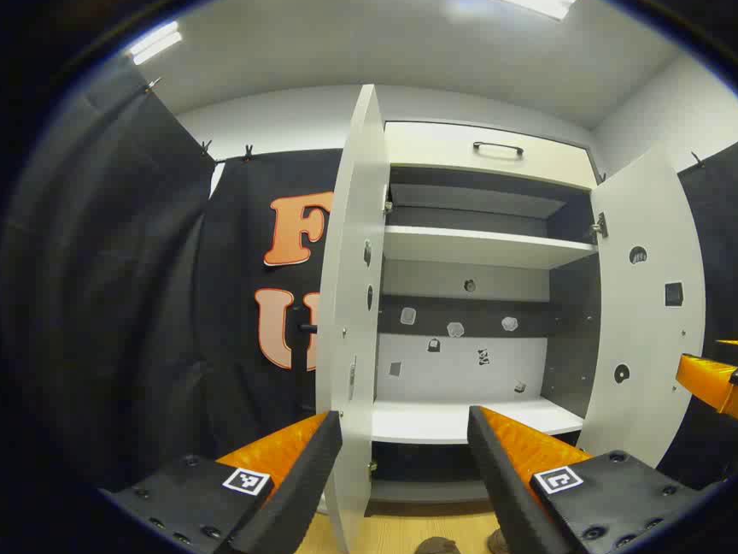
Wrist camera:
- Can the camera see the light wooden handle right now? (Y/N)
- N.
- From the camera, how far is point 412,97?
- 57.3 inches.
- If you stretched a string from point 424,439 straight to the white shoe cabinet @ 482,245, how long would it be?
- 18.2 inches.
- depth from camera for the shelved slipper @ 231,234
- I can't find the shelved slipper in this picture.
